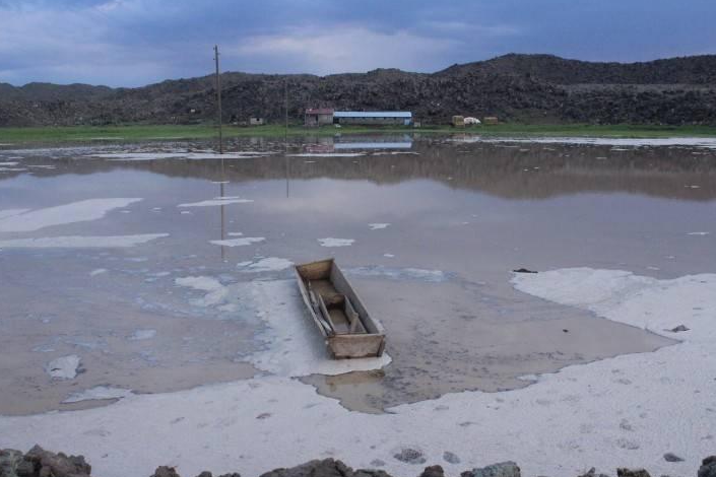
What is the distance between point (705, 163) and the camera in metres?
31.0

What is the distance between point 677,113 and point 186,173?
5439cm

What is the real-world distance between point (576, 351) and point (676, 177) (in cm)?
2108

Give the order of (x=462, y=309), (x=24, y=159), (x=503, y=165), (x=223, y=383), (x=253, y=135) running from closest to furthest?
1. (x=223, y=383)
2. (x=462, y=309)
3. (x=503, y=165)
4. (x=24, y=159)
5. (x=253, y=135)

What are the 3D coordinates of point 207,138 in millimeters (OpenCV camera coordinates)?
(-12468, -8297, 57590)

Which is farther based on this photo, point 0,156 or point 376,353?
point 0,156

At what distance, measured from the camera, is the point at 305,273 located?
35.0 feet

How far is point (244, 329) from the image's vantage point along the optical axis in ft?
29.3

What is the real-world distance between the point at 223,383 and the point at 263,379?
1.35ft

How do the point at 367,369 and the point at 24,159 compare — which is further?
the point at 24,159

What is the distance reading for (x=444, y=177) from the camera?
2682cm

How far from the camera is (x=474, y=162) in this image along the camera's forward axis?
32.7m

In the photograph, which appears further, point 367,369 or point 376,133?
point 376,133

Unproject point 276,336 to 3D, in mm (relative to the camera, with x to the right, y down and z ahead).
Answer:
(-1003, 1209, 8565)

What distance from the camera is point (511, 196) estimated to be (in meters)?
21.1

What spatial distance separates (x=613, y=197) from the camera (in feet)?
69.5

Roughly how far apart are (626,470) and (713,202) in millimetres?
17330

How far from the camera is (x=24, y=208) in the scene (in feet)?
63.0

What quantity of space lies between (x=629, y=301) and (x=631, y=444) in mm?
4330

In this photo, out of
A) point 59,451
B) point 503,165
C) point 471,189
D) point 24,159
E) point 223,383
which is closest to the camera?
point 59,451

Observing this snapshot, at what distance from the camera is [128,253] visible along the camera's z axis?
1323 cm

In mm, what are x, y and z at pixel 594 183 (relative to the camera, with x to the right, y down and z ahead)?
(8491, -1986, 24888)

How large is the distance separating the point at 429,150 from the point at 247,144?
49.4ft
